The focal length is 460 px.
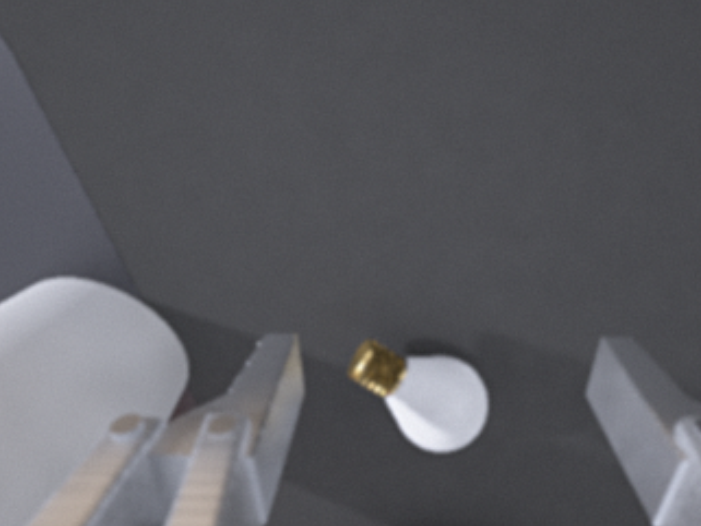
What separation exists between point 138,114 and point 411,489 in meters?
0.151

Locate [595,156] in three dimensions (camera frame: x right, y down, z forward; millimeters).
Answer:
(53, -23, 95)

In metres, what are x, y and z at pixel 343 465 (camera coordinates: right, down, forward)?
(-0.002, 0.077, 0.168)

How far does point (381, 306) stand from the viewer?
0.416 ft

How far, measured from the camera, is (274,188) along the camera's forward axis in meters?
0.115

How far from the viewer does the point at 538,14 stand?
8.5 centimetres

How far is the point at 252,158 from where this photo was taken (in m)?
0.112

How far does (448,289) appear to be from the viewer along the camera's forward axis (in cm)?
12.0

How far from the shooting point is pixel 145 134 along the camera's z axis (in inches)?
4.51

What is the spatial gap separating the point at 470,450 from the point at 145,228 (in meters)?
0.123

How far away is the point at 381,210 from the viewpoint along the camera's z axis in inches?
4.41

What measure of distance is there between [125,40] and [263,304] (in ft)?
0.226

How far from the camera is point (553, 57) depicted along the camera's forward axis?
0.290ft
